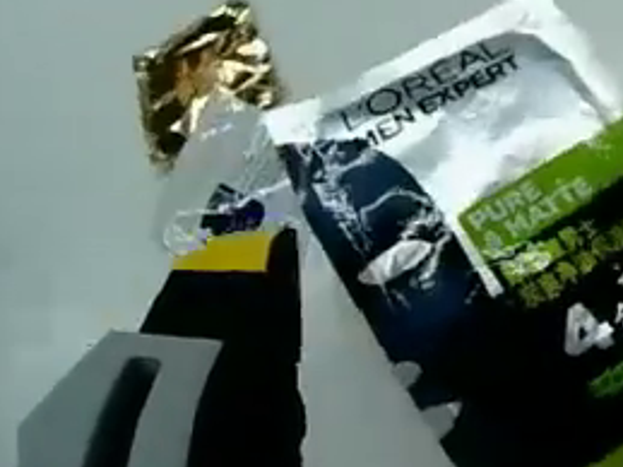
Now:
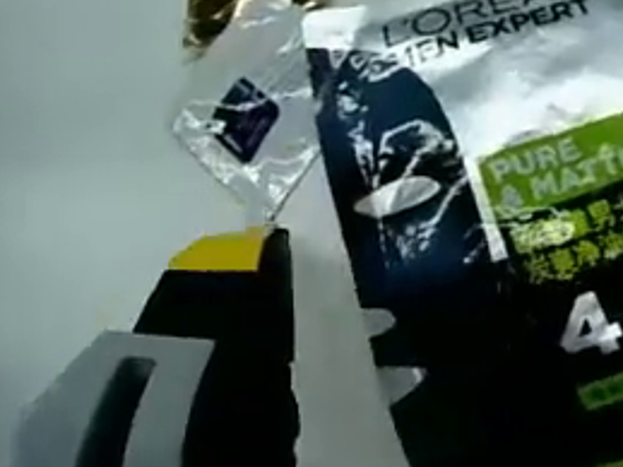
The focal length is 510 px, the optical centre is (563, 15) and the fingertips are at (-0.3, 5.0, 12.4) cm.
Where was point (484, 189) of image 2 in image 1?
[469, 239]
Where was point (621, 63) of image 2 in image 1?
[556, 108]
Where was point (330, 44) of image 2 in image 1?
[296, 138]
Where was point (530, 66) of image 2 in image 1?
[480, 126]
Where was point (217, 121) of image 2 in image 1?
[206, 228]
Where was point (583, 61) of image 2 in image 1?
[523, 112]
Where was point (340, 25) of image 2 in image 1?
[300, 119]
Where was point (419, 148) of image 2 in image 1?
[402, 216]
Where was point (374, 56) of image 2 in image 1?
[339, 142]
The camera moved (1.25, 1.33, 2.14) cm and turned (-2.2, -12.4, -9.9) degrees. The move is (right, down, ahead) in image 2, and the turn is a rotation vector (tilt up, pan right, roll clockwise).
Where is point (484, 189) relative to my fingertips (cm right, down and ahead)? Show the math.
Match in image 1: (469, 239)
Lens distortion: too large to triangulate
Depth by eye: about 12.7 cm
Right of the camera: about -2.1 cm
Down from the camera: about 4.6 cm
From the fingertips = (right, down, depth) - fingertips = (-2.1, 4.6, 12.7) - (-0.3, 5.0, 12.4) = (-1.8, -0.4, 0.3) cm
Between the fingers? yes
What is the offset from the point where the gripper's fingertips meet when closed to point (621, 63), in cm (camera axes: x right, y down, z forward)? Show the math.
Match in image 1: (556, 108)
Lens distortion: small
With the camera's turn undone = (556, 108) rotated by (2.2, 12.4, 9.9) degrees = (652, 96)
Disparity in y = 96 - 63 = 33 px
Pixels from centre = 96 - 15 = 81 px
Depth = (focal length * move down - pixels from centre * move ahead) / disparity = (510 * 1.33 - 81 * 2.14) / 33 = (678.3 - 173.34) / 33 = 504.96 / 33 = 15.3 cm
Right of the camera = (x - centre x) * depth / focal length = (621 - 563) * 15.3 / 510 = 1.7 cm
Down from the camera = (y - centre y) * depth / focal length = (63 - 15) * 15.3 / 510 = 1.4 cm
From the fingertips = (right, down, depth) - fingertips = (1.7, 1.4, 15.3) - (-0.3, 5.0, 12.4) = (2.0, -3.6, 2.9) cm
Between the fingers? no
